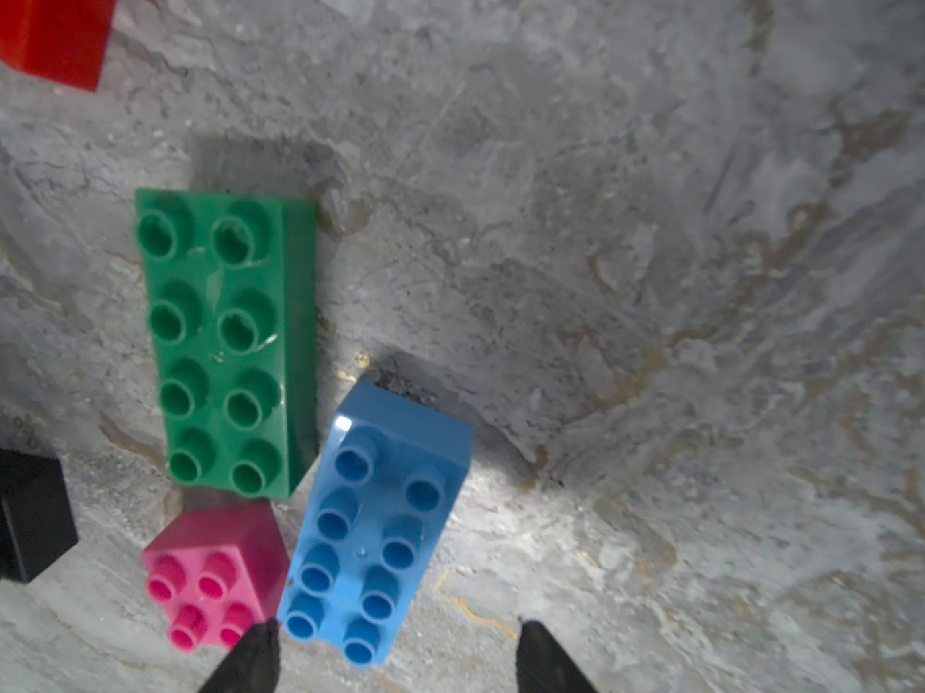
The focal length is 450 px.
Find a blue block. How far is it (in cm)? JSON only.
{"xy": [398, 451], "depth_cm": 9.8}
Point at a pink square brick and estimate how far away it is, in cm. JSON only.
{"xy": [214, 563], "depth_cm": 11.7}
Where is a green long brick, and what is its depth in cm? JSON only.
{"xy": [227, 249], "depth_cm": 8.7}
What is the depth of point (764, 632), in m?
0.119
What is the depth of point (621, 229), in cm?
9.4
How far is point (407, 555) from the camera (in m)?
0.105
